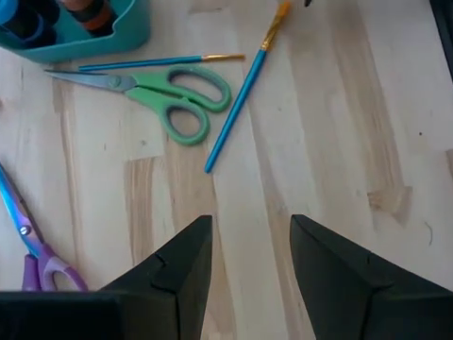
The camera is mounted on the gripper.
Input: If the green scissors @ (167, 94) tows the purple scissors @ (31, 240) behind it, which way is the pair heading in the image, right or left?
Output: right
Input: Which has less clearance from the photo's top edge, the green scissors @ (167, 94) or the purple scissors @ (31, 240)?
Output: the green scissors
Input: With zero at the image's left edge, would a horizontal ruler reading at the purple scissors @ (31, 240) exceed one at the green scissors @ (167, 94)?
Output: no
